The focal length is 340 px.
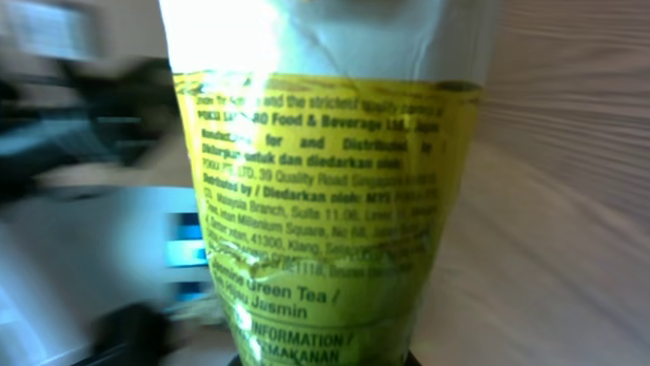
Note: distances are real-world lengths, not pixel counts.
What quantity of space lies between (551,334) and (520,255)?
74 millimetres

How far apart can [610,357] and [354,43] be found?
1.132 ft

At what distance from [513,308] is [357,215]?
364mm

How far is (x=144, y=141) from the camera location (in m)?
0.27

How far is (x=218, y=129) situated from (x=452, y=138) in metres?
0.05

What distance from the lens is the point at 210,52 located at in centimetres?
6.4

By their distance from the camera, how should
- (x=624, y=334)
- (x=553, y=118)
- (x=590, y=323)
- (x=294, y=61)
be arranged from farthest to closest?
(x=553, y=118) > (x=590, y=323) > (x=624, y=334) > (x=294, y=61)

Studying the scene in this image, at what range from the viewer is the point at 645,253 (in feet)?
0.82

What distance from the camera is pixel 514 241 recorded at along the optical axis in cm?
35.1

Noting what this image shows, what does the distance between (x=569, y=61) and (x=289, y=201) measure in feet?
1.15

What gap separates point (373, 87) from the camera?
6.1cm

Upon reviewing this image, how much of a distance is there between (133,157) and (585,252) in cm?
38.2

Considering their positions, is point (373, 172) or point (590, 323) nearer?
point (373, 172)

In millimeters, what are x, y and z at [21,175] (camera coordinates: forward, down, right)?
(300, -7, -271)

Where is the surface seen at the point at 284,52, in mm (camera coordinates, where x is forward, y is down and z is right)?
(60, -23, -7)

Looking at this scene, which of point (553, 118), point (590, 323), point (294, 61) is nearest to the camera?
point (294, 61)

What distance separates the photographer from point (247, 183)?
0.07 metres

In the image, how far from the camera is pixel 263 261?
0.218ft

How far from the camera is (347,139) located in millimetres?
61

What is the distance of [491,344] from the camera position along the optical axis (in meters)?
0.37

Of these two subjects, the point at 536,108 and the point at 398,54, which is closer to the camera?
the point at 398,54

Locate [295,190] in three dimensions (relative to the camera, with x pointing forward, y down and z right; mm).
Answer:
(63, 1, -5)

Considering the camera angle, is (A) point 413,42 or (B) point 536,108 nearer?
(A) point 413,42
